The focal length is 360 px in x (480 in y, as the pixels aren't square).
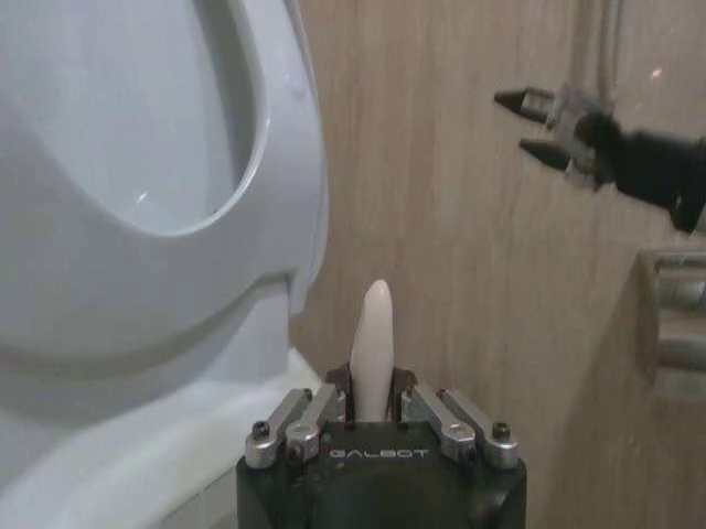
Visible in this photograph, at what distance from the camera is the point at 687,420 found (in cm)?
47.9

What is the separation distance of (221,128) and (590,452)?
0.61 m

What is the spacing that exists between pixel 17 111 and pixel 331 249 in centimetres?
57.1

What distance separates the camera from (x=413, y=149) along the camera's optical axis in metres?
0.65

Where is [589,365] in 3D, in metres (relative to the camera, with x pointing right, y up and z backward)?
(0.351, -0.110, -0.531)

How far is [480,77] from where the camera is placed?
1.934 feet

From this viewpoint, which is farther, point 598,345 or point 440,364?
point 440,364

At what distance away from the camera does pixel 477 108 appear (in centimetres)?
59.4

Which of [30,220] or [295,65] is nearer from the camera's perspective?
[30,220]

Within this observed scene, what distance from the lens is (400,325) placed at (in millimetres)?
673

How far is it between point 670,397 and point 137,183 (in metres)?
0.66

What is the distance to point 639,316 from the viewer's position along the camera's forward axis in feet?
1.64

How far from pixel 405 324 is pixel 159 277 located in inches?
18.86

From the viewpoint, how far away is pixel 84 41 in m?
0.27

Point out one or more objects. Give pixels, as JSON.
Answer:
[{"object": "white handle", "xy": [372, 336]}]

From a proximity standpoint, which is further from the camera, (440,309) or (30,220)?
(440,309)

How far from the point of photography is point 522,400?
578 mm

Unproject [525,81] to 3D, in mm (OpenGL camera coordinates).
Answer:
(268, 221, -560)
